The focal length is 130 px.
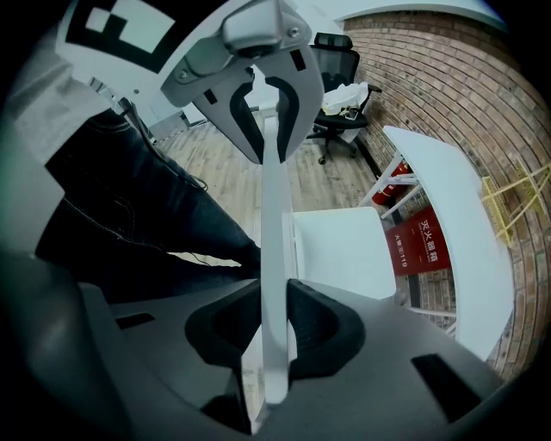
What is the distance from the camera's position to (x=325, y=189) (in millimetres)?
1084

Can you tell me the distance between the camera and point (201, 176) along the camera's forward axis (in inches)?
51.41

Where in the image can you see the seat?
[340, 254]

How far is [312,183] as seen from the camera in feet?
3.685

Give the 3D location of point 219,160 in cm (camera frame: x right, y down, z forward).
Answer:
(-65.1, -64.9, 138.5)

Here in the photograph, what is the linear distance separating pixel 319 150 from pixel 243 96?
145.2cm

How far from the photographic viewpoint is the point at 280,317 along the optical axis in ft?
0.268

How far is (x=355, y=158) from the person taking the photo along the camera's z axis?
1.221 meters

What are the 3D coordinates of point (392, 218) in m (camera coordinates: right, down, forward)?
(0.959, 0.012, 0.886)

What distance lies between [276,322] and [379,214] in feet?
3.953

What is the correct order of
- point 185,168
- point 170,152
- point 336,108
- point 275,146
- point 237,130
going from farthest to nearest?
point 170,152, point 185,168, point 336,108, point 275,146, point 237,130

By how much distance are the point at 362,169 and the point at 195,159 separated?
1.954 meters

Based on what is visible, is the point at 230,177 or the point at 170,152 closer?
the point at 230,177

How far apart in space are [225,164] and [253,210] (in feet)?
2.286

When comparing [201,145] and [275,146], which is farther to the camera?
[201,145]

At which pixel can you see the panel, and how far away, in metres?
(274, 215), 0.112 metres

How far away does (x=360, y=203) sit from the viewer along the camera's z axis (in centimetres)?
69.1

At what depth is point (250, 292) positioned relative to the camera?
0.083 metres

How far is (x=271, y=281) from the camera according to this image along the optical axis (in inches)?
3.69
